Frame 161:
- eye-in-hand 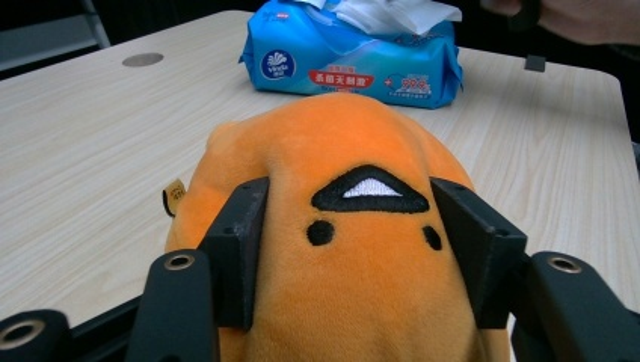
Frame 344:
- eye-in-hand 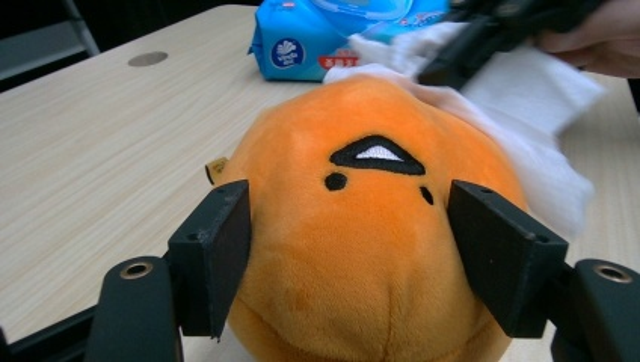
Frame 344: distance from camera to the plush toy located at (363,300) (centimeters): 7.7
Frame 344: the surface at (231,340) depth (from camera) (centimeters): 14.9
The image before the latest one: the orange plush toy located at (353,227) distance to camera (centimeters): 8.0
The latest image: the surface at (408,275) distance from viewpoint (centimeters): 7.9
